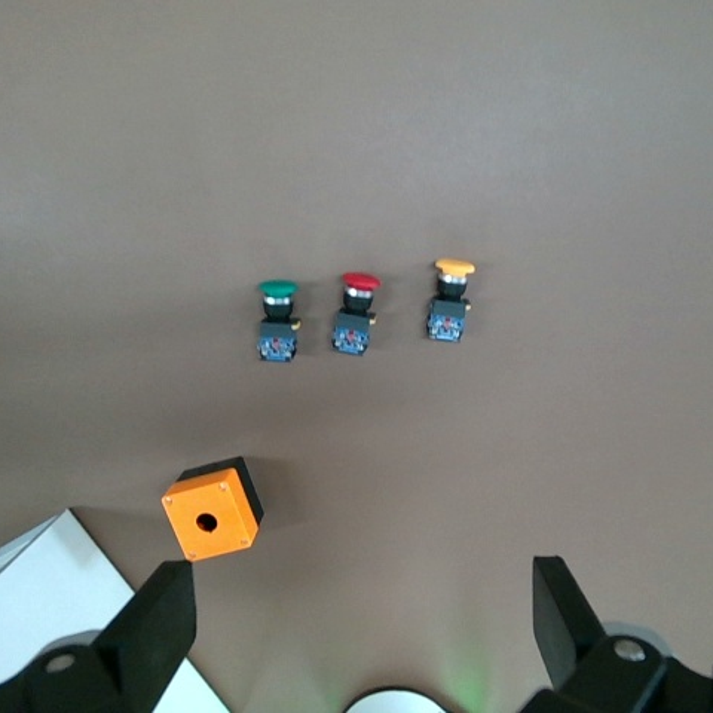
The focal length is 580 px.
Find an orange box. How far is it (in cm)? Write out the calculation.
Pixel: (211, 505)
Endpoints: (199, 466), (227, 551)
Size in pixels = √((227 - 199)² + (551 - 466)²) = 89 px
Real size ≈ 9.6 cm
Depth = focal length · real size / size in pixels = 580 · 9.6 / 89 = 62.6 cm
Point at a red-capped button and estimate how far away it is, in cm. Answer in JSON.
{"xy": [360, 281], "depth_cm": 55.9}
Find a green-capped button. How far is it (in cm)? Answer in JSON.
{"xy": [274, 288], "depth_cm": 56.0}
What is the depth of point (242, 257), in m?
0.58
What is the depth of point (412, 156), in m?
0.55
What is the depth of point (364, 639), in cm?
69.8
